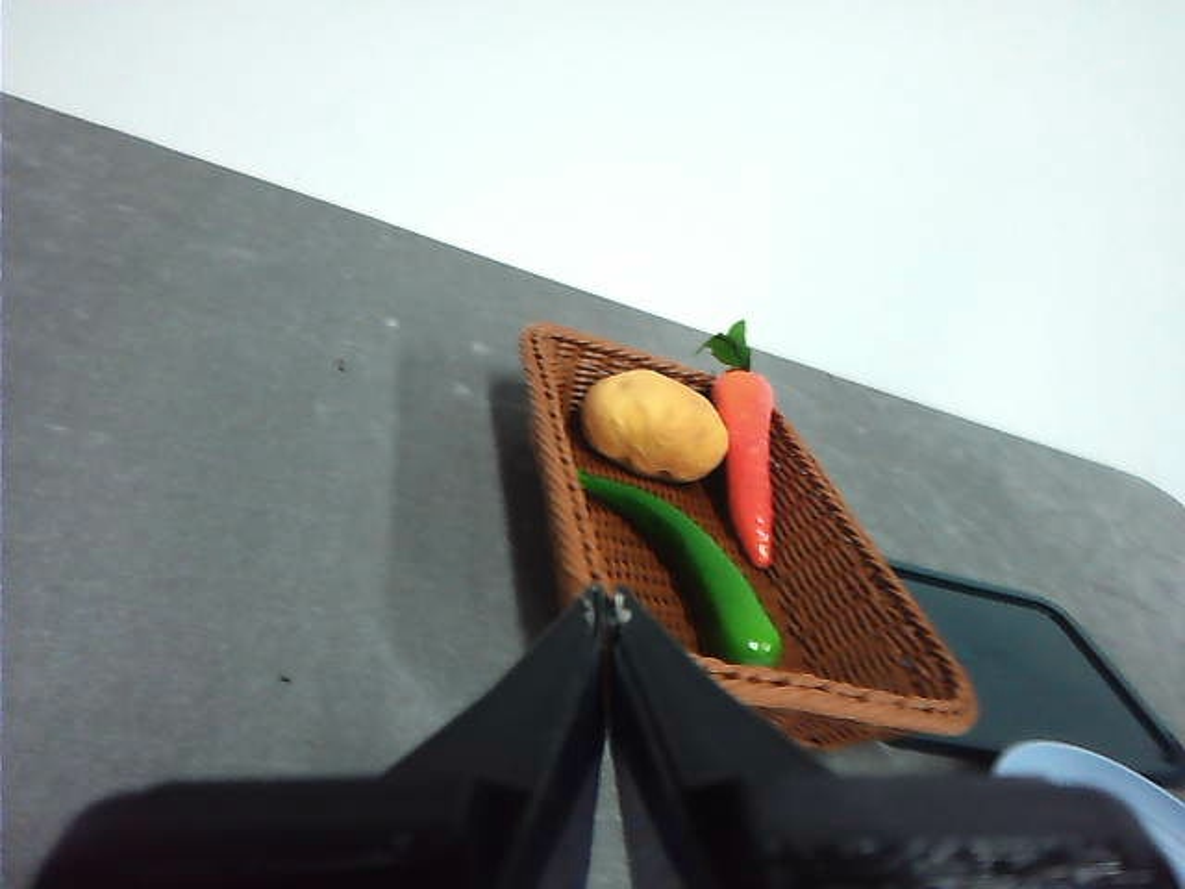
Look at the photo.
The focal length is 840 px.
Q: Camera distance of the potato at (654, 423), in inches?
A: roughly 19.1 in
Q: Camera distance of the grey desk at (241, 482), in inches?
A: roughly 14.9 in
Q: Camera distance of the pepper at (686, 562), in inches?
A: roughly 16.7 in
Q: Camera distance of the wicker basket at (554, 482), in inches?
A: roughly 14.9 in
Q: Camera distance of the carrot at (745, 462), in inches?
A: roughly 20.0 in
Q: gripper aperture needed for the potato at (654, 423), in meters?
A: roughly 0.062 m
